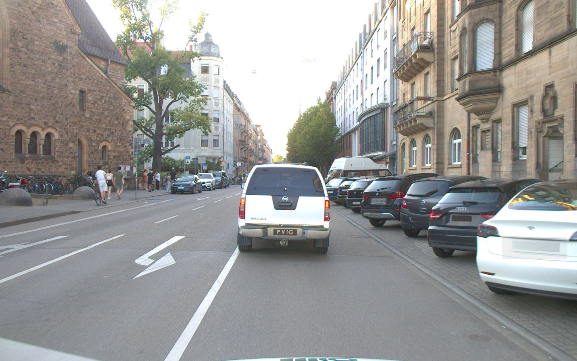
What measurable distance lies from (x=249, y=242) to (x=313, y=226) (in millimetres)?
1355

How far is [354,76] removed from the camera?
6531 centimetres

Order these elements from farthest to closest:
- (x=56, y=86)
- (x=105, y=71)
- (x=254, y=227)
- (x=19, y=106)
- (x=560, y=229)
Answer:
(x=105, y=71)
(x=56, y=86)
(x=19, y=106)
(x=254, y=227)
(x=560, y=229)

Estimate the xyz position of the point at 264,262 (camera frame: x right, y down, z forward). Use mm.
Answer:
(-513, 1457, 8770)

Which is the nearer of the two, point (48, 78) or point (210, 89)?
point (48, 78)

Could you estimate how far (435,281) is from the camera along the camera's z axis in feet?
24.4

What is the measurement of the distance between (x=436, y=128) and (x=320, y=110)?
42.5 metres

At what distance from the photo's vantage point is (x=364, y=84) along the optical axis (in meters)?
56.7

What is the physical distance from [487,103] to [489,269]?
16828mm

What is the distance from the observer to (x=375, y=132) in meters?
45.7

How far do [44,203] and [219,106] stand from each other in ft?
176

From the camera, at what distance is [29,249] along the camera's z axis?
985cm

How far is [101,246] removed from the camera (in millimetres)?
10044

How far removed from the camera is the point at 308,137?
68257 mm

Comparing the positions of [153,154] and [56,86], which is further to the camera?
[153,154]

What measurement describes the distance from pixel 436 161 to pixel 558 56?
12194 millimetres

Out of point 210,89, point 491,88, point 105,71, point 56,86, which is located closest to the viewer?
point 491,88

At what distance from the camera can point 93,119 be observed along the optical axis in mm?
36202

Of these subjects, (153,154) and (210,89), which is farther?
(210,89)

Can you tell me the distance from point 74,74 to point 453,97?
2494cm

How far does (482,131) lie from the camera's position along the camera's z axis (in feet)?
73.9

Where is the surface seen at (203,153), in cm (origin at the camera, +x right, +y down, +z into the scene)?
(-1366, -345, 7427)

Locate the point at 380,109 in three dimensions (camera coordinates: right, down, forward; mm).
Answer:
(7976, -5939, 44440)
